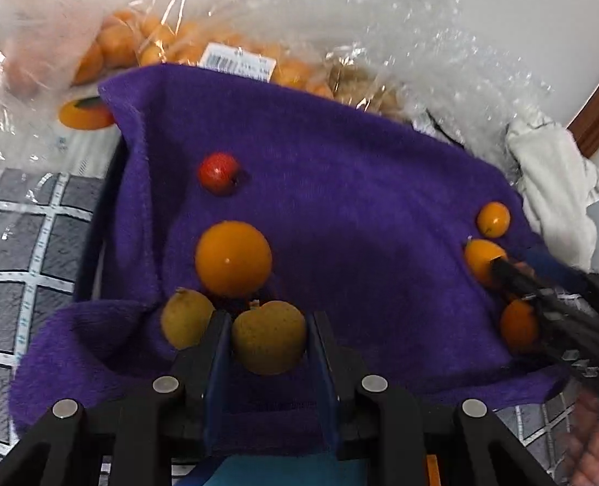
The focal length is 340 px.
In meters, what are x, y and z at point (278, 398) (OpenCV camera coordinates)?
(-0.008, 0.067, 0.134)

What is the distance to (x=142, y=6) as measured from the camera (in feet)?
0.685

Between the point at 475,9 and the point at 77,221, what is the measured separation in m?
0.460

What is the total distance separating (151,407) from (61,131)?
191 millimetres

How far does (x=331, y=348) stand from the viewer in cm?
9.6

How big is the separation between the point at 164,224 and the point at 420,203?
19.2 centimetres

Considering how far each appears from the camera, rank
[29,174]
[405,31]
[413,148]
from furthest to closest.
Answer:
[405,31]
[413,148]
[29,174]

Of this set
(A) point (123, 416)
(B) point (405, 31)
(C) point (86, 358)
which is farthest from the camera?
(B) point (405, 31)

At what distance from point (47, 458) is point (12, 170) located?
0.163 meters

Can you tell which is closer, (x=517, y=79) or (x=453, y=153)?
(x=453, y=153)

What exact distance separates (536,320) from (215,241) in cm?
21.5

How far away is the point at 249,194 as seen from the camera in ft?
0.630

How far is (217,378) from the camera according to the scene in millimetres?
83

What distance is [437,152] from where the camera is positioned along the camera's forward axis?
0.266 m

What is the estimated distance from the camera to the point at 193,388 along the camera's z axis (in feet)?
0.245

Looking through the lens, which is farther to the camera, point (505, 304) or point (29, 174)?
point (505, 304)

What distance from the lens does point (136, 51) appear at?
216 millimetres

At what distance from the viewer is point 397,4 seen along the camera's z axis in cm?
26.7

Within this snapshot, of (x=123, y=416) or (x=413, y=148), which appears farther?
(x=413, y=148)

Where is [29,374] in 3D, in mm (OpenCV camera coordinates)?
(-82, 42, 73)

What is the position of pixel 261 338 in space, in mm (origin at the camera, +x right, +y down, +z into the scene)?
(-12, 31, 106)

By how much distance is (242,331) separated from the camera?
4.26 inches

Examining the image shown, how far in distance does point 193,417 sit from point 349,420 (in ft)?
0.122
